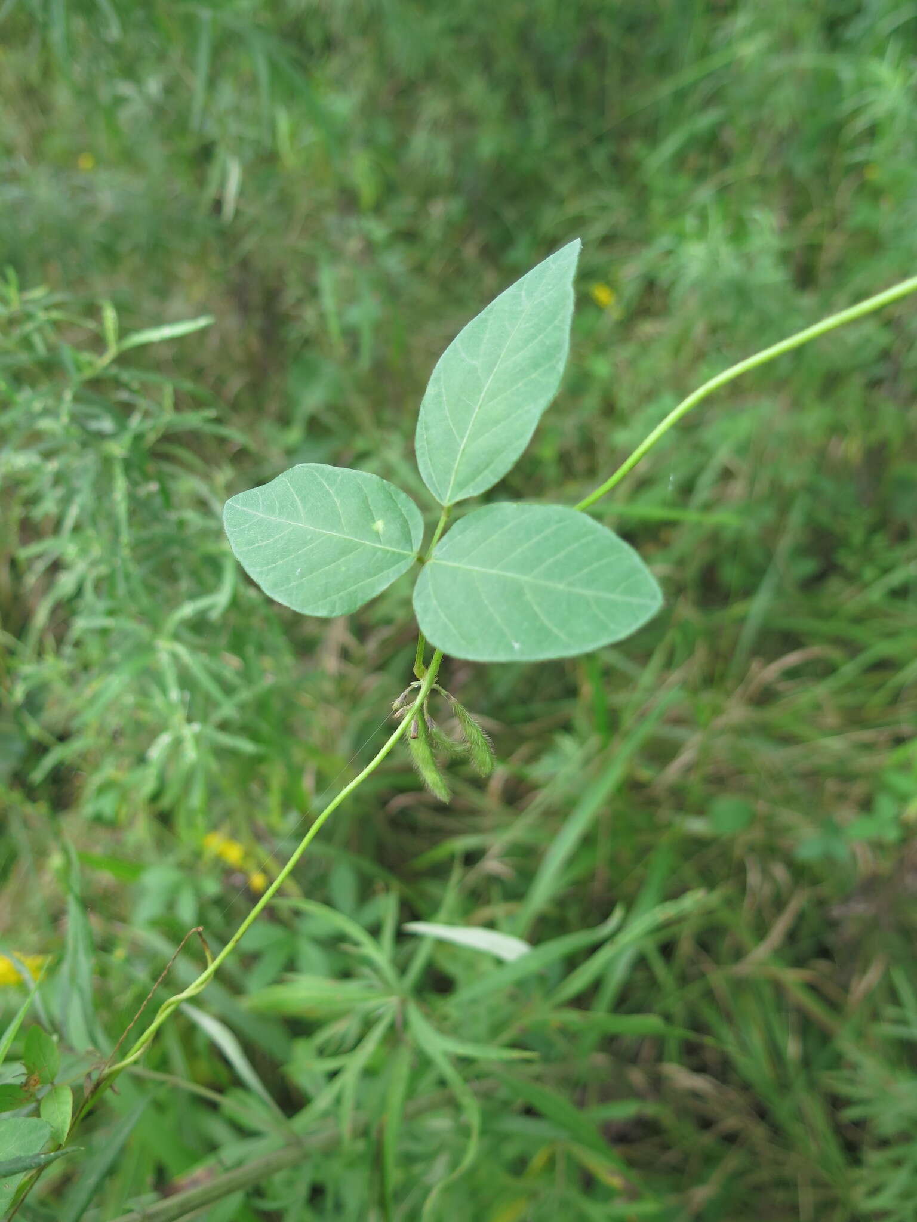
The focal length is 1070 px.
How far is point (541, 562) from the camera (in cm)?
22.2
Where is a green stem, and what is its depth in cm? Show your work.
Pixel: (276, 880)
Edges: (100, 1085), (442, 653)
Size in the image = sqrt((442 - 100)^2 + (1085 - 653)^2) = 551 px
Real size: about 15.2 cm
Distance = focal length * real size / size in the image = 1070 * 15.2 / 551 = 29.5 cm
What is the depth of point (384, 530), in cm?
24.9
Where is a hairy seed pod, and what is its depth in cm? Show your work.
Pixel: (425, 760)
Edges: (411, 722), (442, 801)
Size in the image = sqrt((442 - 411)^2 + (801 - 722)^2) = 85 px
Real size: about 2.1 cm
Distance = focal length * real size / size in the image = 1070 * 2.1 / 85 = 26.4 cm
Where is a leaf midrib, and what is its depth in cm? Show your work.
Pixel: (538, 580)
Edges: (428, 561), (648, 600)
Size in the image = sqrt((648 - 428)^2 + (600 - 561)^2) = 223 px
Real size: about 4.6 cm
Distance = focal length * real size / size in the image = 1070 * 4.6 / 223 = 22.1 cm
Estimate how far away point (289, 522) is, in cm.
24.5
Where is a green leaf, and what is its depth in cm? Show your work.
Pixel: (495, 383)
Edges: (434, 495), (576, 241)
Size in the image = sqrt((576 - 434)^2 + (495 - 241)^2) = 291 px
Real size: about 6.7 cm
Distance = focal length * real size / size in the image = 1070 * 6.7 / 291 = 24.6 cm
